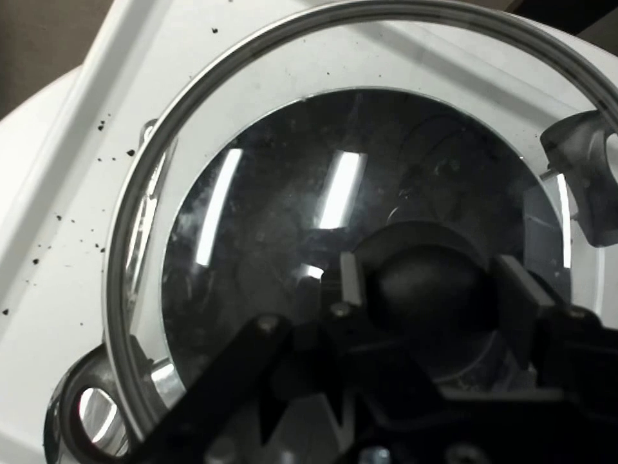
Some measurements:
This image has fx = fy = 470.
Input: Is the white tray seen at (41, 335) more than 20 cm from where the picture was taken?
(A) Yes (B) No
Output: (A) Yes
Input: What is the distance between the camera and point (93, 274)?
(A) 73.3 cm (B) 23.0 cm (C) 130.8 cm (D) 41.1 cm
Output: (D) 41.1 cm
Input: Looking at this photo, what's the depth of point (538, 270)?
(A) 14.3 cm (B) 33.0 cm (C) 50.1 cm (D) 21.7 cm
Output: (D) 21.7 cm
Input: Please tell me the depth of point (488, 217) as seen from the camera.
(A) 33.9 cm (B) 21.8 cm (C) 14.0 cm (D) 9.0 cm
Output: (B) 21.8 cm
